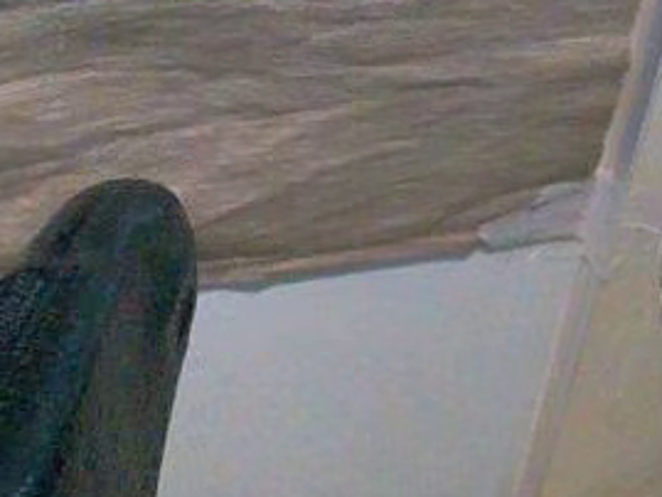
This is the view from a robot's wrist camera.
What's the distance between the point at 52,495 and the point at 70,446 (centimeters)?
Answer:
0.3 centimeters
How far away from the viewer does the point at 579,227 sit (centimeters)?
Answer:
37.0 centimeters
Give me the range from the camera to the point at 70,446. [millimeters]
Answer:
66 millimeters
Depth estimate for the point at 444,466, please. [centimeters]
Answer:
47.6 centimeters
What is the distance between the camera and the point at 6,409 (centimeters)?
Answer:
6.5 centimeters
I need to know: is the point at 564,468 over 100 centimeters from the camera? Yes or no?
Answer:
no
